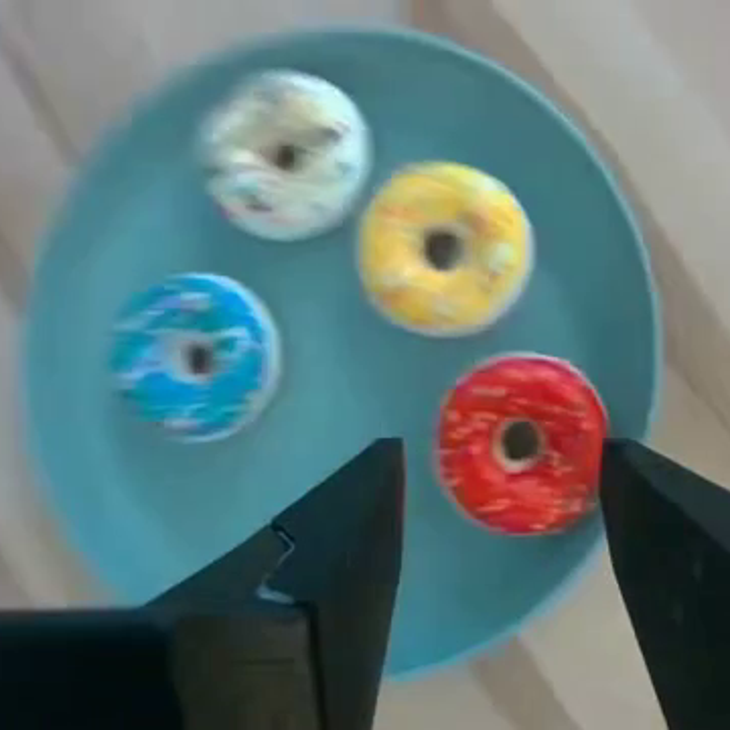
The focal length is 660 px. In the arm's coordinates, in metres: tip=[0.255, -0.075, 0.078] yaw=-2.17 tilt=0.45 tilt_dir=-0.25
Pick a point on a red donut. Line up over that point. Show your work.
Red donut: at (520, 445)
Going straight down, the gripper lands at: (532, 444)
Error right in the picture ≈ -0.003 m
Error up in the picture ≈ -0.001 m
Picture right, in the arm's axes = (cos(yaw), sin(yaw)) = (cos(-2.17), sin(-2.17)) = (-0.564, -0.826)
Picture up, in the arm's axes = (-sin(yaw), cos(yaw)) = (0.826, -0.564)
Move = error right * picture right + error up * picture up = -0.003 * (-0.564, -0.826) + (-0.001) * (0.826, -0.564) = (0.001, 0.003) m
Target = tip + move = (0.255, -0.075) + (0.001, 0.003) = (0.256, -0.072) m
Distance to move = sqrt(0.001^2 + 0.003^2) = 0.003 m
Lined up already (within 0.02 m)? 0.003 < 0.02, so yes
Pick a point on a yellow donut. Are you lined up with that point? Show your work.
Yellow donut: at (441, 246)
Going straight down, the gripper lands at: (532, 444)
Error right in the picture ≈ -0.025 m
Error up in the picture ≈ 0.054 m
Picture right, in the arm's axes = (cos(yaw), sin(yaw)) = (cos(-2.17), sin(-2.17)) = (-0.564, -0.826)
Picture up, in the arm's axes = (-sin(yaw), cos(yaw)) = (0.826, -0.564)
Move = error right * picture right + error up * picture up = -0.025 * (-0.564, -0.826) + 0.054 * (0.826, -0.564) = (0.059, -0.010) m
Target = tip + move = (0.255, -0.075) + (0.059, -0.010) = (0.314, -0.085) m
Distance to move = sqrt(0.059^2 + (-0.010)^2) = 0.060 m
Lined up (within 0.02 m)? 0.060 >= 0.02, so no
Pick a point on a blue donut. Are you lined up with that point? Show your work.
Blue donut: at (193, 357)
Going straight down, the gripper lands at: (532, 444)
Error right in the picture ≈ -0.097 m
Error up in the picture ≈ 0.023 m
Picture right, in the arm's axes = (cos(yaw), sin(yaw)) = (cos(-2.17), sin(-2.17)) = (-0.564, -0.826)
Picture up, in the arm's axes = (-sin(yaw), cos(yaw)) = (0.826, -0.564)
Move = error right * picture right + error up * picture up = -0.097 * (-0.564, -0.826) + 0.023 * (0.826, -0.564) = (0.074, 0.067) m
Target = tip + move = (0.255, -0.075) + (0.074, 0.067) = (0.329, -0.008) m
Distance to move = sqrt(0.074^2 + 0.067^2) = 0.100 m
Lined up (within 0.02 m)? 0.100 >= 0.02, so no
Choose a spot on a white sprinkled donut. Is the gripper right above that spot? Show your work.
White sprinkled donut: at (282, 153)
Going straight down, the gripper lands at: (532, 444)
Error right in the picture ≈ -0.070 m
Error up in the picture ≈ 0.082 m
Picture right, in the arm's axes = (cos(yaw), sin(yaw)) = (cos(-2.17), sin(-2.17)) = (-0.564, -0.826)
Picture up, in the arm's axes = (-sin(yaw), cos(yaw)) = (0.826, -0.564)
Move = error right * picture right + error up * picture up = -0.070 * (-0.564, -0.826) + 0.082 * (0.826, -0.564) = (0.107, 0.012) m
Target = tip + move = (0.255, -0.075) + (0.107, 0.012) = (0.362, -0.063) m
Distance to move = sqrt(0.107^2 + 0.012^2) = 0.108 m
Lined up (within 0.02 m)? 0.108 >= 0.02, so no
